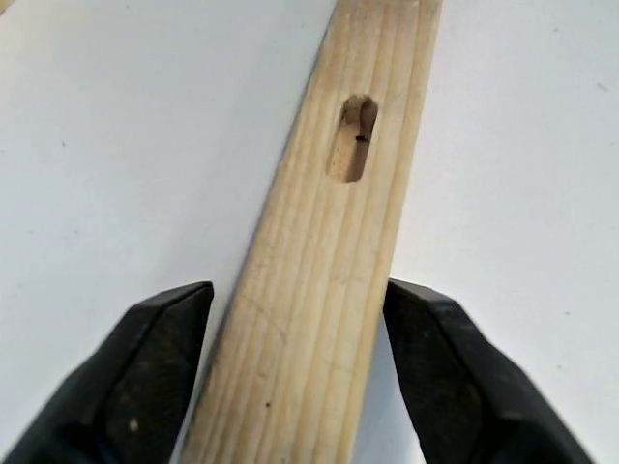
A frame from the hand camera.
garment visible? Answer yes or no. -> No
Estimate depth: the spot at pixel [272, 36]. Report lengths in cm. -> About 13.6 centimetres
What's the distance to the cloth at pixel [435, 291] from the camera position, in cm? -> The camera can't see the cloth from here.
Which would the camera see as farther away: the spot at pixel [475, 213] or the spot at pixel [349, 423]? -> The spot at pixel [475, 213]
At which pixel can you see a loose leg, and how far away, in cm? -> [334, 221], 9.0 centimetres
